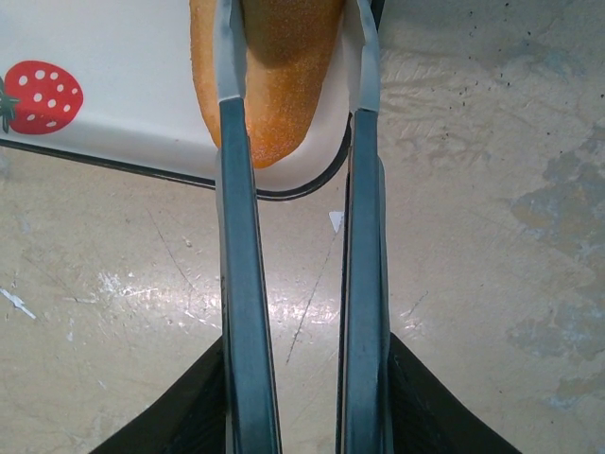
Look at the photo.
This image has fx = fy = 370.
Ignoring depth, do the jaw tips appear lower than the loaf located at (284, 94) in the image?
yes
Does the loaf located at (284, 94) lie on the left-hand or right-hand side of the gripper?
left
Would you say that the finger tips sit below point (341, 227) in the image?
yes
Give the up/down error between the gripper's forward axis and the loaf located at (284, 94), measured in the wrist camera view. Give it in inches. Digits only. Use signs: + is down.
-2.0
